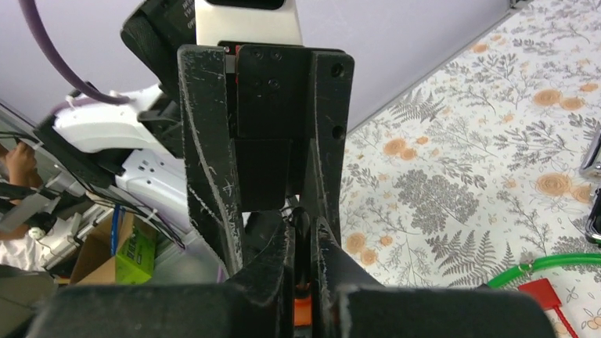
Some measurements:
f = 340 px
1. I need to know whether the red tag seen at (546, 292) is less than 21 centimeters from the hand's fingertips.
no
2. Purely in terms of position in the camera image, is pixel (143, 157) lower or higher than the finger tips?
higher
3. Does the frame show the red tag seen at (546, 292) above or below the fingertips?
below
